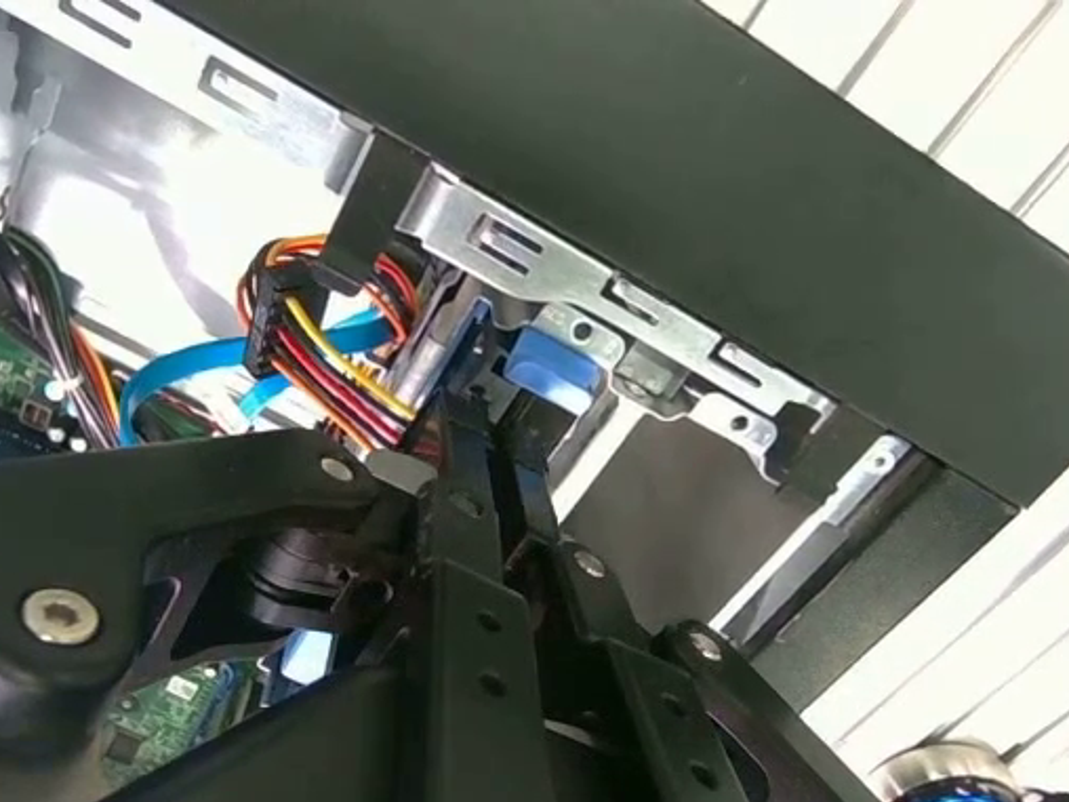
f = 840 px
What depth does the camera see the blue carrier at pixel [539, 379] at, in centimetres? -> 15.2 cm
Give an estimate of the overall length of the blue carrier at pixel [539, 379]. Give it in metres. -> 0.018 m
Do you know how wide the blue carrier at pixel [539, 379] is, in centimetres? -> 1.1 cm
